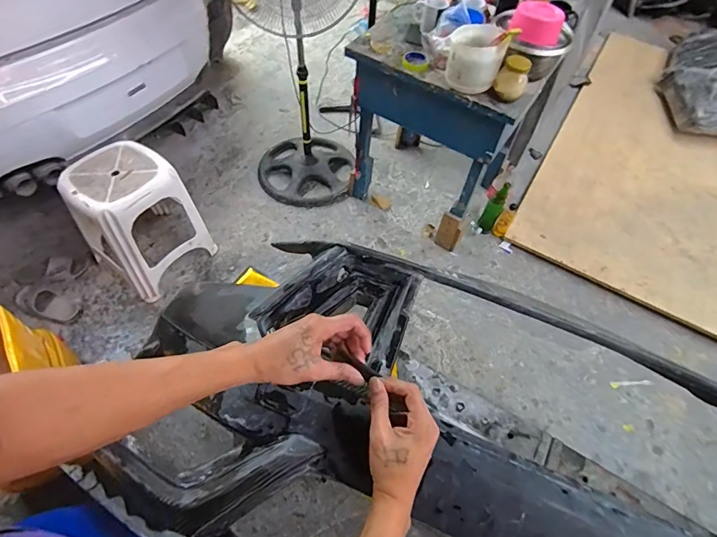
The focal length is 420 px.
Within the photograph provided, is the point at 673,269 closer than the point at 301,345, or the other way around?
the point at 301,345

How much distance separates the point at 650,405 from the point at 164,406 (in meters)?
1.767

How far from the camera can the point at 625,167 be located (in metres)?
2.306

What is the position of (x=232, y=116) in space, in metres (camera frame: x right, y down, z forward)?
(-0.732, -0.880, 2.420)

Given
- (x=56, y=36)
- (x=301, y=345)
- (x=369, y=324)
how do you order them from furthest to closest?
(x=56, y=36) > (x=369, y=324) > (x=301, y=345)

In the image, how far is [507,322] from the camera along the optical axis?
1724mm

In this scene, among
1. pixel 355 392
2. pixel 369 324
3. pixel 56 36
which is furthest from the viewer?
pixel 56 36

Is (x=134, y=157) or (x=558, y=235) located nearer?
(x=134, y=157)

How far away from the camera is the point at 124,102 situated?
166.7cm

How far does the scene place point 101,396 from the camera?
36.9cm

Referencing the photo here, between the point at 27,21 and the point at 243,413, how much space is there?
1499 millimetres

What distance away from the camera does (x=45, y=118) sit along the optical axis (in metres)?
1.434

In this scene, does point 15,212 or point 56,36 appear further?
point 15,212

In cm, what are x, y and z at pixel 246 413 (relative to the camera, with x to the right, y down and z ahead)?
(-15.3, 19.9, 57.0)

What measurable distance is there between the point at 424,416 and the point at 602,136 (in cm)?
251.2

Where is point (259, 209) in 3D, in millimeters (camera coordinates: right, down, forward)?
(-468, -281, 1978)

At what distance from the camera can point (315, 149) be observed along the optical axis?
7.224 ft

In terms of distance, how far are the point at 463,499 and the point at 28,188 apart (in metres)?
1.824

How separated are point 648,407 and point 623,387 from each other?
0.337 ft

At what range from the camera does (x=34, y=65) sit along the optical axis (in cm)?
134.4

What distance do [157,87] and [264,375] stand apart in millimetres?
1741

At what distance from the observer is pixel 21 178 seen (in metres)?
1.531

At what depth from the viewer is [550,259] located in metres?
1.899
